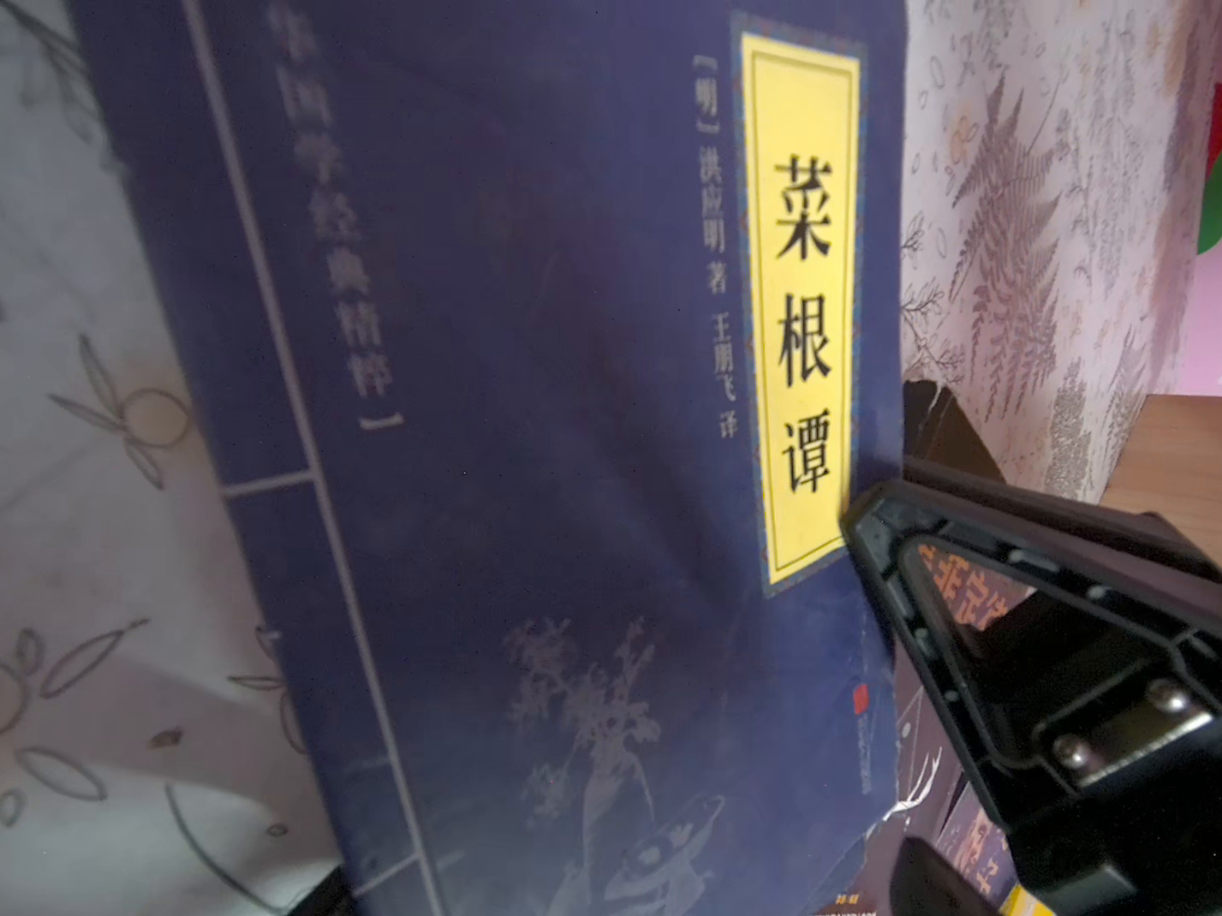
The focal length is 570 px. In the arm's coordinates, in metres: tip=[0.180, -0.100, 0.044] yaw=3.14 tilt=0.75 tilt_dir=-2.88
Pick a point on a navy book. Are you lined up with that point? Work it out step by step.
Navy book: pixel (519, 237)
Going straight down, the gripper lands at: (596, 832)
Error right in the picture ≈ -0.006 m
Error up in the picture ≈ 0.090 m
Picture right, in the arm's axes = (cos(yaw), sin(yaw)) = (cos(3.14), sin(3.14)) = (-1.000, 0.002)
Picture up, in the arm's axes = (-sin(yaw), cos(yaw)) = (-0.002, -1.000)
Move = error right * picture right + error up * picture up = -0.006 * (-1.000, 0.002) + 0.090 * (-0.002, -1.000) = (0.006, -0.090) m
New position = tip + move = (0.180, -0.100) + (0.006, -0.090) = (0.186, -0.190) m
Length of the move = sqrt(0.006^2 + (-0.090)^2) = 0.090 m
Lined up (within 0.02 m)? 0.090 >= 0.02, so no
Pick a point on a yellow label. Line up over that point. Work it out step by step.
Yellow label: pixel (799, 80)
Going straight down, the gripper lands at: (596, 832)
Error right in the picture ≈ 0.049 m
Error up in the picture ≈ 0.119 m
Picture right, in the arm's axes = (cos(yaw), sin(yaw)) = (cos(3.14), sin(3.14)) = (-1.000, 0.002)
Picture up, in the arm's axes = (-sin(yaw), cos(yaw)) = (-0.002, -1.000)
Move = error right * picture right + error up * picture up = 0.049 * (-1.000, 0.002) + 0.119 * (-0.002, -1.000) = (-0.049, -0.119) m
New position = tip + move = (0.180, -0.100) + (-0.049, -0.119) = (0.131, -0.219) m
Length of the move = sqrt((-0.049)^2 + (-0.119)^2) = 0.129 m
Lined up before moving (within 0.02 m)? 0.129 >= 0.02, so no
